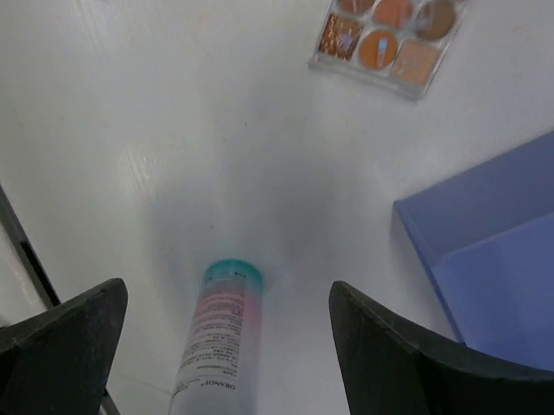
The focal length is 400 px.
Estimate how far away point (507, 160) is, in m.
0.224
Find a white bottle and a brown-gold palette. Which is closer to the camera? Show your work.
White bottle: pixel (213, 406), depth: about 18.0 cm
Brown-gold palette: pixel (389, 44), depth: about 20.6 cm
Comparison: 18.0 < 20.6
Closer: white bottle
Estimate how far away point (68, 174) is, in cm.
26.1
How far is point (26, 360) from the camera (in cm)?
8.3
